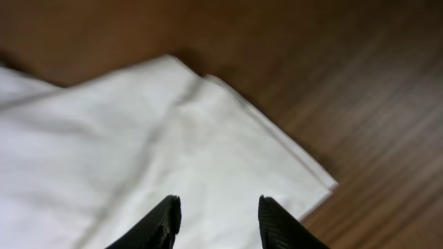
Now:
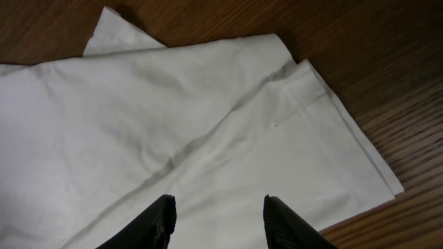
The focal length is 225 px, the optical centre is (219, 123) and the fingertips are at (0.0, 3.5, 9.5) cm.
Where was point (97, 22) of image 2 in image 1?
out of view
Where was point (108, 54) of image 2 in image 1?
out of view
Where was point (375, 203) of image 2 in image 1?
[314, 201]
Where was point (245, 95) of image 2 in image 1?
[158, 124]
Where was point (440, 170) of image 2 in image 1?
[361, 155]
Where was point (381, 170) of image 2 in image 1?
[312, 168]
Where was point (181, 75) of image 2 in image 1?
[85, 118]
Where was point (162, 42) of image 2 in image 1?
[54, 83]
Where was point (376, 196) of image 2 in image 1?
[313, 194]
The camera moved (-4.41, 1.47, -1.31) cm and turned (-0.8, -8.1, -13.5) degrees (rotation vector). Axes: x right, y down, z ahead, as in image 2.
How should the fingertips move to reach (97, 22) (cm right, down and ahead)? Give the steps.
Match in image 1: out of view, so can't triangulate
Estimated depth: about 22.0 cm
Right of the camera: about -12.1 cm
Down from the camera: about -10.0 cm
Offset = (right, down, depth) - fingertips = (-12.1, -10.0, 22.0) - (0.0, 3.5, 9.5) = (-12.1, -13.5, 12.5) cm
Would the fingertips close on that exact spot? no
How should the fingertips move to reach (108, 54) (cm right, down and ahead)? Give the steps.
Match in image 1: out of view, so can't triangulate
Estimated depth: about 22.4 cm
Right of the camera: about -11.2 cm
Down from the camera: about -6.9 cm
Offset = (right, down, depth) - fingertips = (-11.2, -6.9, 22.4) - (0.0, 3.5, 9.5) = (-11.2, -10.4, 12.9) cm
Would the fingertips close on that exact spot? no
